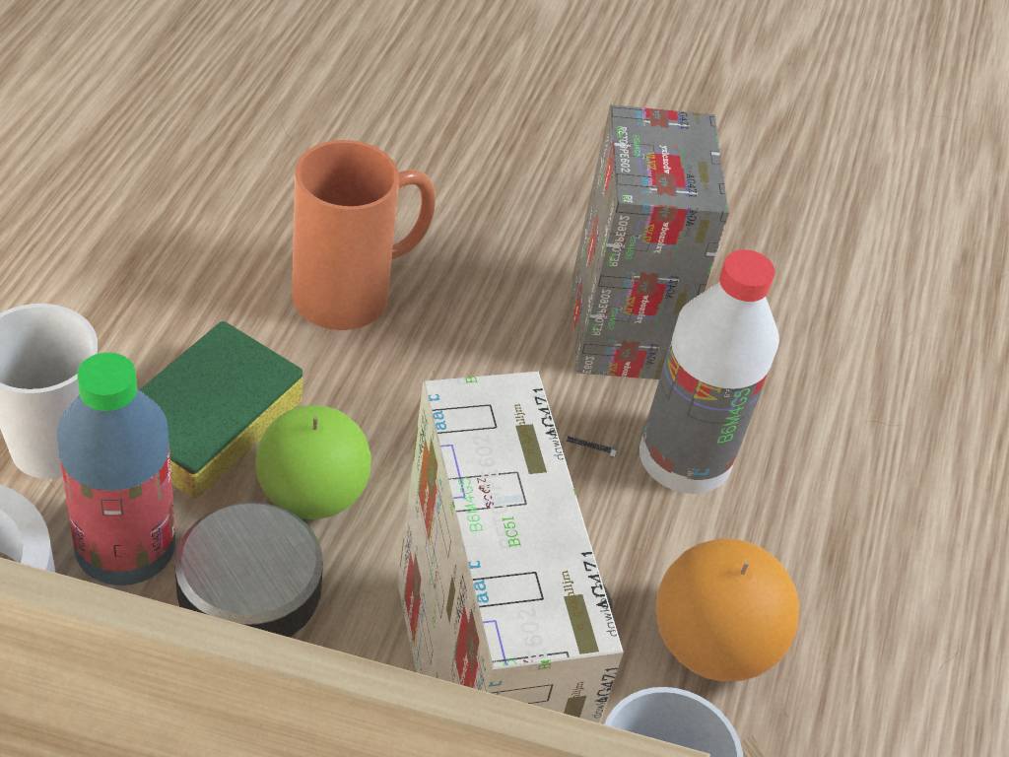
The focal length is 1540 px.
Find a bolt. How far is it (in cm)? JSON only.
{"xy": [594, 446], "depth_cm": 101.7}
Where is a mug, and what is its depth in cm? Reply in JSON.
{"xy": [349, 237], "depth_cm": 99.8}
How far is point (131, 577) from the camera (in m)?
0.91
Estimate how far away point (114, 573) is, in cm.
89.9
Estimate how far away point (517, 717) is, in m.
0.47
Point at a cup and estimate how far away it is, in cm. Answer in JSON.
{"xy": [36, 363], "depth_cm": 94.7}
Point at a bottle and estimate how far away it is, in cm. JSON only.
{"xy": [711, 378], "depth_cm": 92.3}
